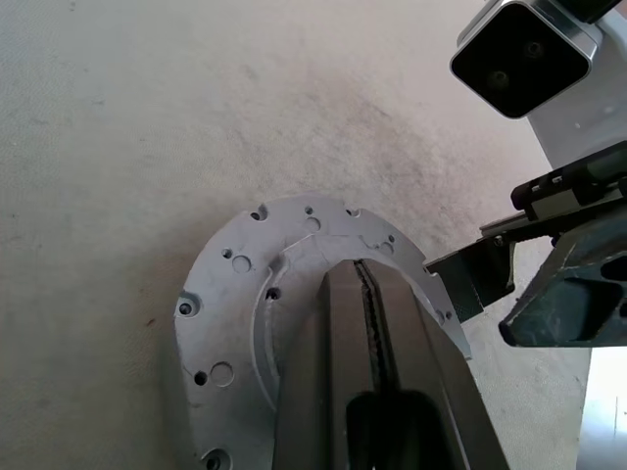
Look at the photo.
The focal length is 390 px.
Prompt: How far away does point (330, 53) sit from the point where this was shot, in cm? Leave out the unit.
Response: 24.6

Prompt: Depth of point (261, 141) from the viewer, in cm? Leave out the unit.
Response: 18.4

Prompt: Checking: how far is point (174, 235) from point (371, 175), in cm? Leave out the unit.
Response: 11.6

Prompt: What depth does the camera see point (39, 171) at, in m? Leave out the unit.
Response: 0.128

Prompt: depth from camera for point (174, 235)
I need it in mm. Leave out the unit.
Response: 142

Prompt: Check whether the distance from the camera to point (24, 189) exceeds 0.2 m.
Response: No.

